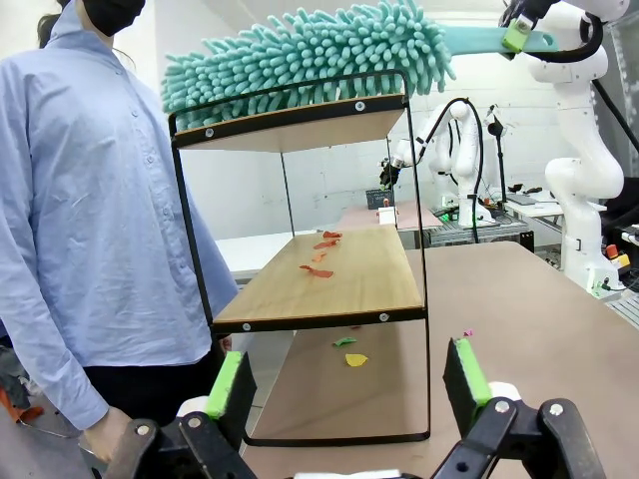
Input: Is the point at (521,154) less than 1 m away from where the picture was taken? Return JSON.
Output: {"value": false}
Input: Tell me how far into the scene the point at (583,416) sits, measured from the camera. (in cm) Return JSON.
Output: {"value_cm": 29.9}
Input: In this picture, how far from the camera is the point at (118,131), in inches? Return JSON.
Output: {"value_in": 17.6}
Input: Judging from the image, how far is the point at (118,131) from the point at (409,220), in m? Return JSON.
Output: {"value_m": 1.813}
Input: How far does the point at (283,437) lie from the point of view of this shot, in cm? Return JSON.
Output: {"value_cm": 37.9}
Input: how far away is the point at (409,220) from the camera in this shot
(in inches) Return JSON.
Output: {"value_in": 81.3}
